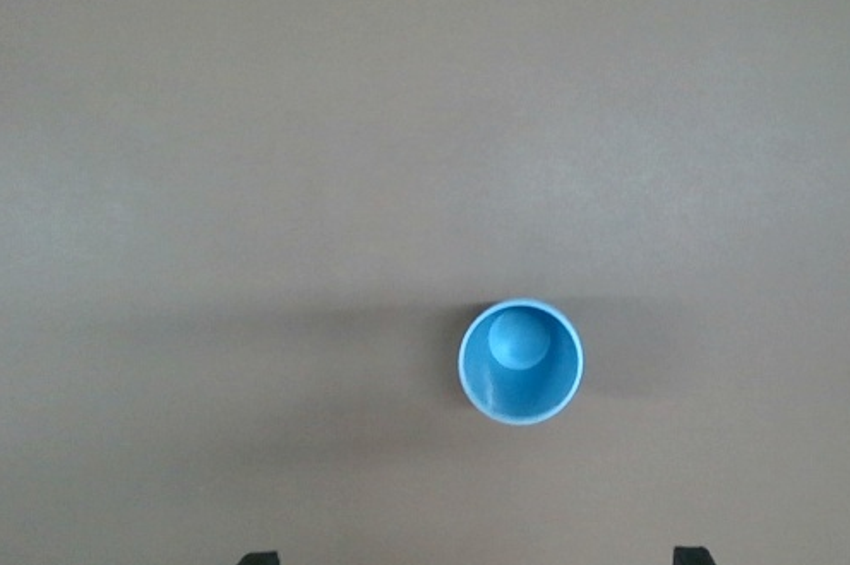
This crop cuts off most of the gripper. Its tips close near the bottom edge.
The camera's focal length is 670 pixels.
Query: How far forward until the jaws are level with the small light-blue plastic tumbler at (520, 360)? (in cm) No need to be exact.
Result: 35
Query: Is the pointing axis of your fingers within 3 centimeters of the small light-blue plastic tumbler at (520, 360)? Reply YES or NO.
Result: YES
